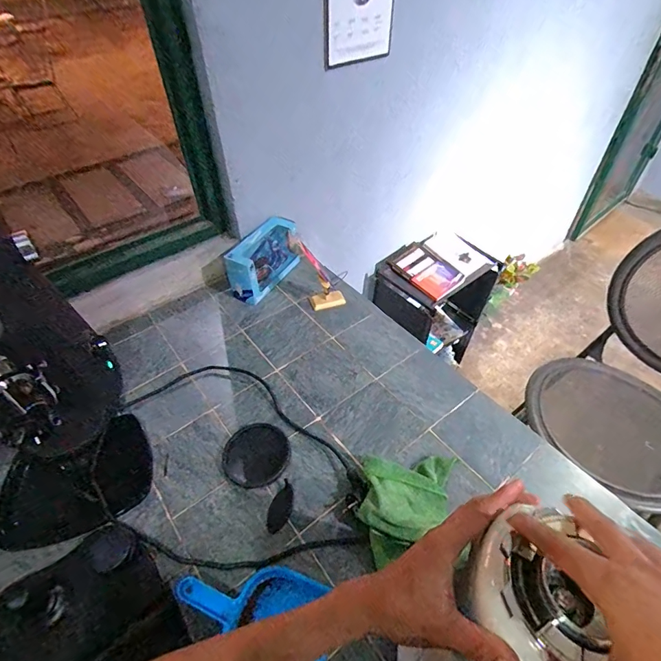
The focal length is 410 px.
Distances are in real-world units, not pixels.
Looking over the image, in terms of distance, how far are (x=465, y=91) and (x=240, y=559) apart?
1.534 meters

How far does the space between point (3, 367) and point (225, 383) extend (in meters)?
0.372

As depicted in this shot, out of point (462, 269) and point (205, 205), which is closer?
point (205, 205)

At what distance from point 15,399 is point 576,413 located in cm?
190.3

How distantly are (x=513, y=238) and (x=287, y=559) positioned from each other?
7.523 ft

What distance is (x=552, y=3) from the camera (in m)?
1.405

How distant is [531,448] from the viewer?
751mm

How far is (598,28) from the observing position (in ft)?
5.400

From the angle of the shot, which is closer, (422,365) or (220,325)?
(422,365)

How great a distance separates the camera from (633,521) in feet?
2.170

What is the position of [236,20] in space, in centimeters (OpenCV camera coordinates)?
(-18.9, -62.5, 82.0)

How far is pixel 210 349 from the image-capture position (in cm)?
93.3

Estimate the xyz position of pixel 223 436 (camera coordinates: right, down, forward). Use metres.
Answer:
(-0.203, 0.202, 0.773)

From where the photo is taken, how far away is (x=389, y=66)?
112.2cm

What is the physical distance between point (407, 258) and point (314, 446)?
0.970 meters

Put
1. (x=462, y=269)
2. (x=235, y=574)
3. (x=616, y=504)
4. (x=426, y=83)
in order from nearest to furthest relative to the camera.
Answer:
(x=235, y=574) → (x=616, y=504) → (x=426, y=83) → (x=462, y=269)

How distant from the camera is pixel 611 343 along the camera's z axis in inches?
85.63

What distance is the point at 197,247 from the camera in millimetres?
1052

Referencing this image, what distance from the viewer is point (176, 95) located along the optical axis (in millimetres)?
919

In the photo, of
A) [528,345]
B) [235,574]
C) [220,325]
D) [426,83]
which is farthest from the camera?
[528,345]

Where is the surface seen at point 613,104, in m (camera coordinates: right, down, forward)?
(1.514, -1.212, 2.179)

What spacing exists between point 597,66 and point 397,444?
205.3 centimetres

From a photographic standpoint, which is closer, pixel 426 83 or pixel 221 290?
pixel 221 290
